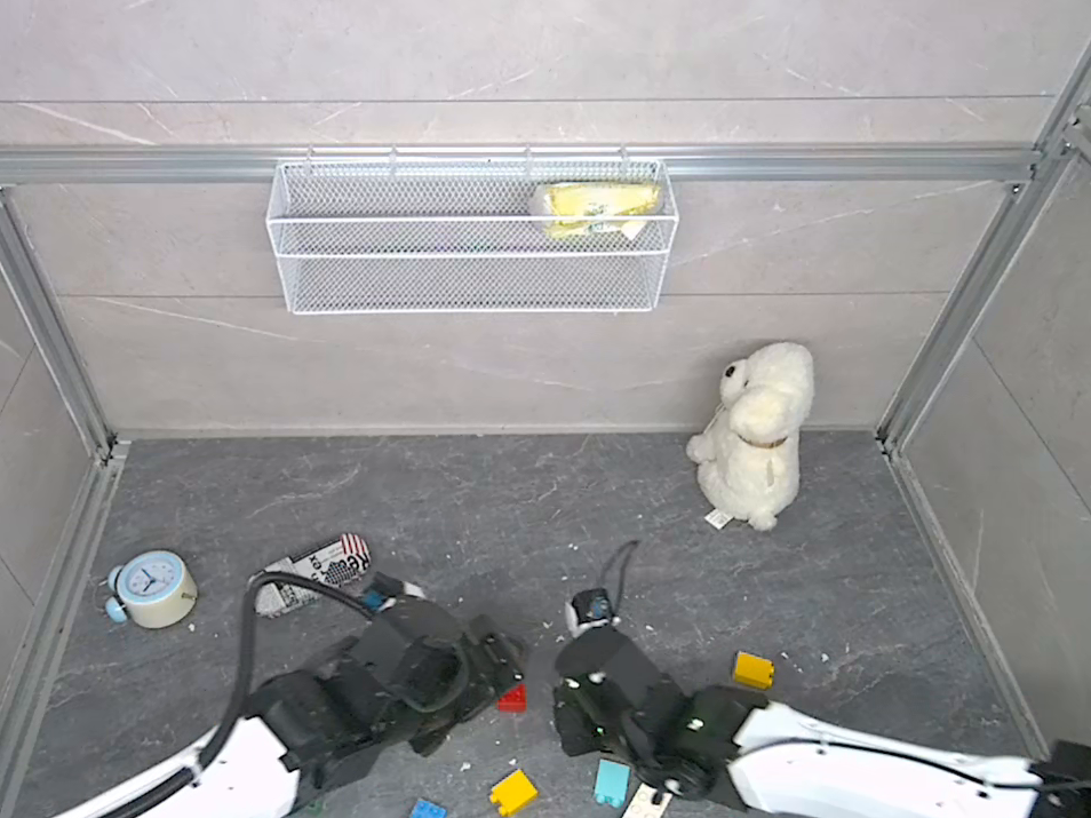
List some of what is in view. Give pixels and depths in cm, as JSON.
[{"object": "tape roll", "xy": [154, 588], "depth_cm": 101.2}, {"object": "white plush toy", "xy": [745, 463], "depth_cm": 107.3}, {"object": "white wire mesh basket", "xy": [544, 236], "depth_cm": 91.4}, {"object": "yellow sponge in basket", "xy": [566, 198], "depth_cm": 87.0}, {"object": "yellow stepped lego brick", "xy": [515, 792], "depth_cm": 88.6}]
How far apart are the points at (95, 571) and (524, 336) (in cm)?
65.0
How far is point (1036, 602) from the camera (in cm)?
98.3
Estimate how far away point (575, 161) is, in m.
0.91
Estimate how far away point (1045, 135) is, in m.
0.92
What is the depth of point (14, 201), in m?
0.98
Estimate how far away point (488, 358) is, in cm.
116.1
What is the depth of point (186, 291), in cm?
108.1
